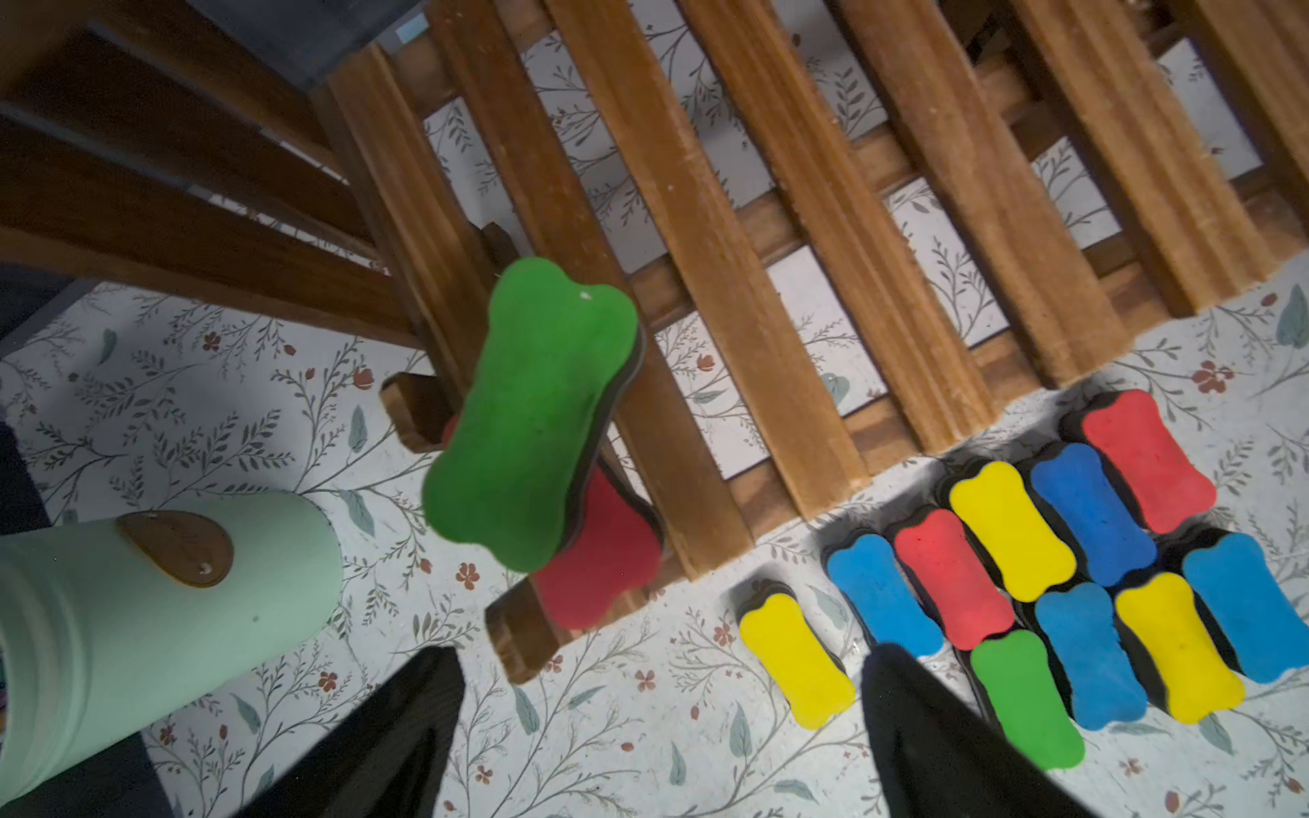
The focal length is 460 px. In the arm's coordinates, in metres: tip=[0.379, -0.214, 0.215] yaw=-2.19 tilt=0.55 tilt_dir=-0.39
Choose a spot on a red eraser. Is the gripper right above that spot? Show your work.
Red eraser: pixel (603, 558)
Going straight down, the gripper lands at: (677, 583)
Error right in the image ≈ -0.018 m
Error up in the image ≈ 0.014 m
Image right, in the arm's axes = (cos(yaw), sin(yaw)) = (cos(-2.19), sin(-2.19)) = (-0.580, -0.814)
Image up, in the arm's axes = (-sin(yaw), cos(yaw)) = (0.814, -0.580)
Move = error right · image right + error up · image up = -0.018 · (-0.580, -0.814) + 0.014 · (0.814, -0.580) = (0.022, 0.007) m
Goal = tip + move = (0.379, -0.214) + (0.022, 0.007) = (0.401, -0.207) m
Length of the move = √(0.022² + 0.007²) = 0.023 m
Lined up (within 0.02 m)? 0.023 ≥ 0.02, so no
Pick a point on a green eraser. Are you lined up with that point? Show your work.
Green eraser: pixel (530, 418)
Going straight down, the gripper lands at: (677, 583)
Error right in the image ≈ -0.031 m
Error up in the image ≈ 0.049 m
Image right, in the arm's axes = (cos(yaw), sin(yaw)) = (cos(-2.19), sin(-2.19)) = (-0.580, -0.814)
Image up, in the arm's axes = (-sin(yaw), cos(yaw)) = (0.814, -0.580)
Move = error right · image right + error up · image up = -0.031 · (-0.580, -0.814) + 0.049 · (0.814, -0.580) = (0.058, -0.003) m
Goal = tip + move = (0.379, -0.214) + (0.058, -0.003) = (0.437, -0.217) m
Length of the move = √(0.058² + (-0.003)²) = 0.058 m
Lined up (within 0.02 m)? 0.058 ≥ 0.02, so no
